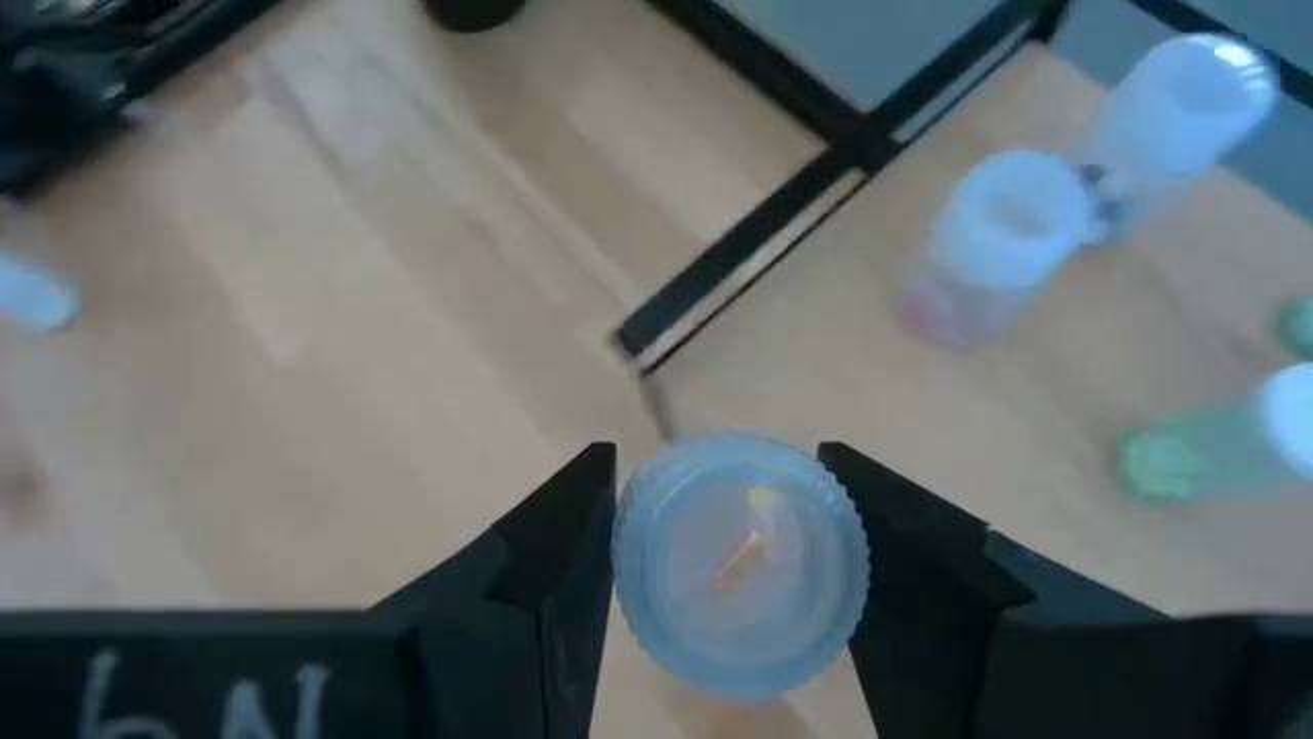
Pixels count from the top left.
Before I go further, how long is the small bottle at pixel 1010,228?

2.6 inches

